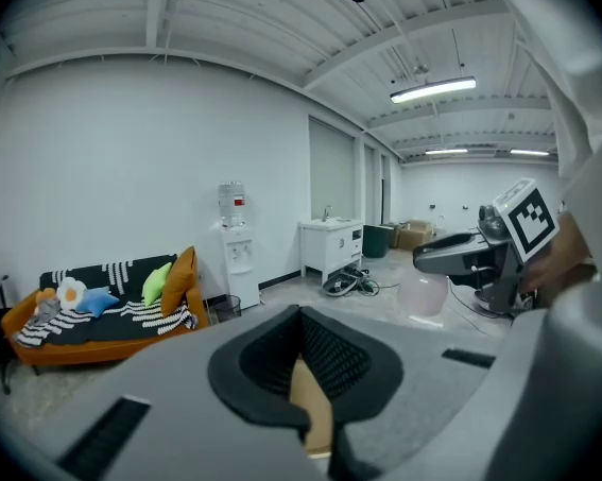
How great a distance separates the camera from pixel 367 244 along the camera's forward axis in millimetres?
3080

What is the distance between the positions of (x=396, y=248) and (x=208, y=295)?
4.11 meters

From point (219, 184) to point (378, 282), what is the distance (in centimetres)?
232.8

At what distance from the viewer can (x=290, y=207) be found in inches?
85.86

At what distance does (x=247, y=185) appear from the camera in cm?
172.2

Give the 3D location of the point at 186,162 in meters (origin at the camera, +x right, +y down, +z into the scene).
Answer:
(-1.114, -0.739, 1.245)

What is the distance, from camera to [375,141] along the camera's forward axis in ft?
12.63

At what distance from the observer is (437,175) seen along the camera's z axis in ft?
15.30

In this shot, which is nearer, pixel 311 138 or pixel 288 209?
pixel 288 209

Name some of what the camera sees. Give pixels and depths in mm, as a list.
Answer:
- container (425, 293): 192 mm

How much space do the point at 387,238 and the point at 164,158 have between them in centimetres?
362.6

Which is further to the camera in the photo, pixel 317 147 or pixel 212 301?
pixel 317 147

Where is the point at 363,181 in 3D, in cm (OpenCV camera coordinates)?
(153.2, -144.0, 358.3)

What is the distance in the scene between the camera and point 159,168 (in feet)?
3.58

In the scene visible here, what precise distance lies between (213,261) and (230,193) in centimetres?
75.6

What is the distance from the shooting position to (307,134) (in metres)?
2.18

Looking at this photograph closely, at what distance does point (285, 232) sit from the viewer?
2.18m

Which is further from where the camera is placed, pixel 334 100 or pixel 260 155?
pixel 334 100
